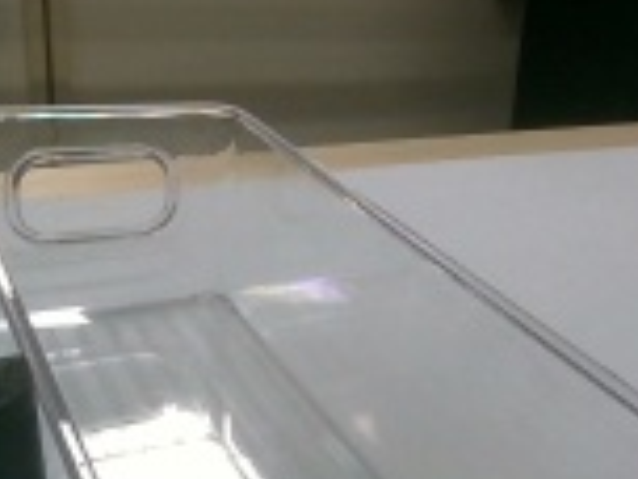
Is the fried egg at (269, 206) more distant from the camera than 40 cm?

I can't see the fried egg here.

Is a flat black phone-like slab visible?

Nope

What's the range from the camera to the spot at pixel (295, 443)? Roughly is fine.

27 cm

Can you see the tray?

Yep

